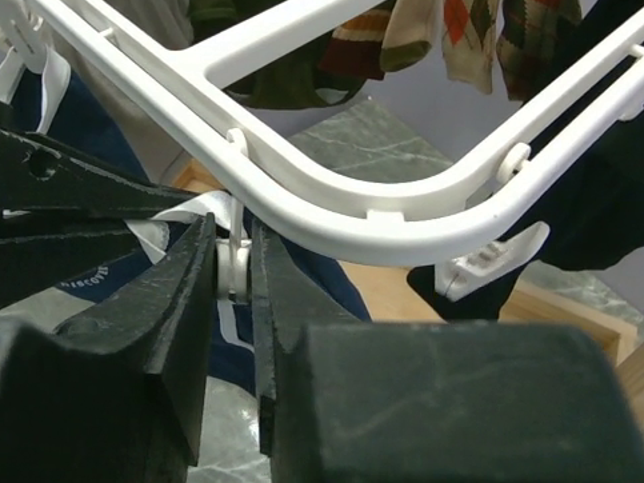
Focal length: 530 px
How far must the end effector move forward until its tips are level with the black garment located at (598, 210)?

9 cm

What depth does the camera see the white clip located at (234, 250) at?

14 cm

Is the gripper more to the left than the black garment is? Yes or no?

yes

